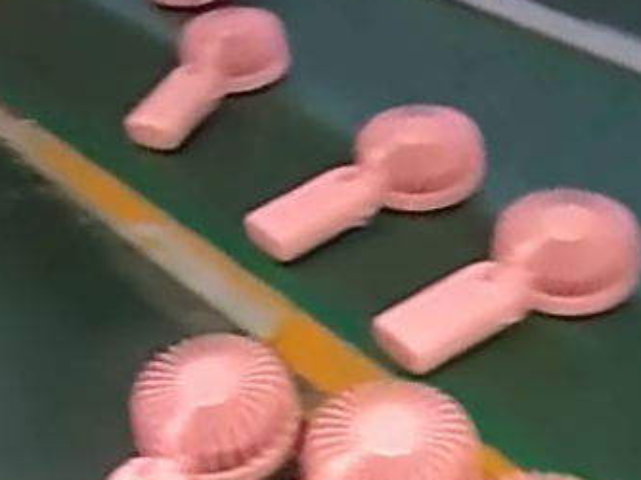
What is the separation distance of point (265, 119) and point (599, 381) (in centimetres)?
36.2

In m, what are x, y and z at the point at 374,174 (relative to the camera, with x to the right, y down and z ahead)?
(0.037, -0.045, 0.804)

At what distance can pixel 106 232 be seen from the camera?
782mm

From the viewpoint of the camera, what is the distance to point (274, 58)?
94.9 cm

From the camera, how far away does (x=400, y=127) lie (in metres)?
0.817

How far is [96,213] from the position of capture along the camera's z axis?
79.5cm

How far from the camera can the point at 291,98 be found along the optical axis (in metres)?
0.948

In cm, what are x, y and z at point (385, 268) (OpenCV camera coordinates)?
(4.4, 1.9, 77.8)

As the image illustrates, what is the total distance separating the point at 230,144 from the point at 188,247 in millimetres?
183

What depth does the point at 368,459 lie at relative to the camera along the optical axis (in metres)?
0.571

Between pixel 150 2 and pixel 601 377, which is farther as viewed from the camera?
pixel 150 2

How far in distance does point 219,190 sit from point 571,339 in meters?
0.344

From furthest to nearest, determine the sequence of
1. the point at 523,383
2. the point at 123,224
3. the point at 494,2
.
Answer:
the point at 494,2 → the point at 123,224 → the point at 523,383

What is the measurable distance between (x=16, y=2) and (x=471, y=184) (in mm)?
509

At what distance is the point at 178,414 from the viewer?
58.7cm

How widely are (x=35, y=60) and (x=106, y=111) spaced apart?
0.422 feet

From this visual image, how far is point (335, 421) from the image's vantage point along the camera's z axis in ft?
1.915

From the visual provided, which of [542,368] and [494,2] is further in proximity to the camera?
[494,2]

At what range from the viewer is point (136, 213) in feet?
2.718

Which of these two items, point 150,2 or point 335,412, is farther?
point 150,2

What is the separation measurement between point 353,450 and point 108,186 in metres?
0.356

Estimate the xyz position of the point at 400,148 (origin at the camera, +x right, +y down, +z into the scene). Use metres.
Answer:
(0.055, -0.063, 0.800)

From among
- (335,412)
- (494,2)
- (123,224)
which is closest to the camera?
(335,412)
